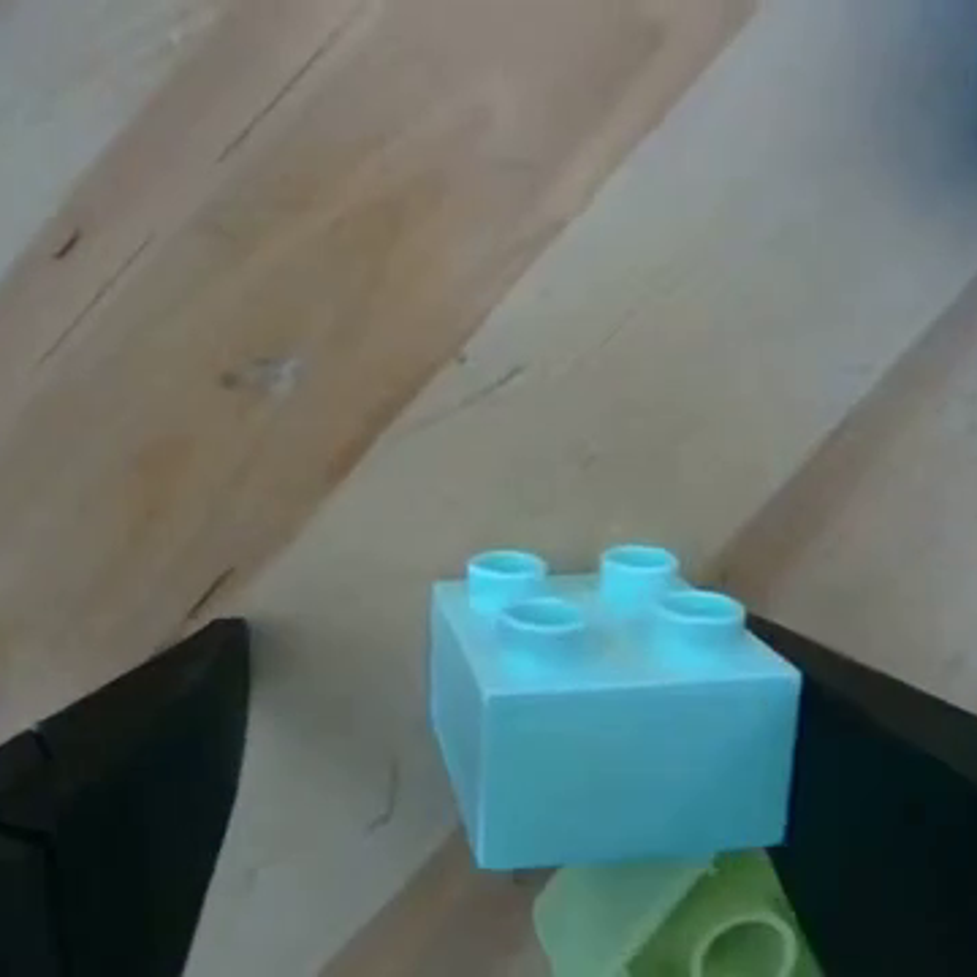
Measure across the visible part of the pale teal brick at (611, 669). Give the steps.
Physical size ~ 3.2 cm
Edges: (607, 552), (620, 861)
Size in the image = sqrt((620 - 607)**2 + (861 - 552)**2) = 309 px
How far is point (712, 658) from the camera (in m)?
0.083
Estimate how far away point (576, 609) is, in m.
0.089
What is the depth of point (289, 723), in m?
0.111
